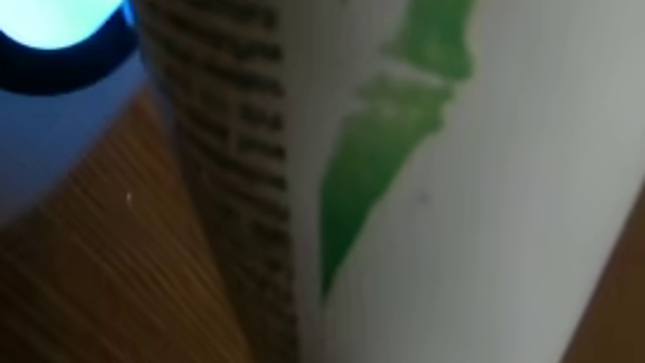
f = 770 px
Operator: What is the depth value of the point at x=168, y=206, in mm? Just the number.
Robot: 212
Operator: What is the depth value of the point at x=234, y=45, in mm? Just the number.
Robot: 61
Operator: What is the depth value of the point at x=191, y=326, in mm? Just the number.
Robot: 221
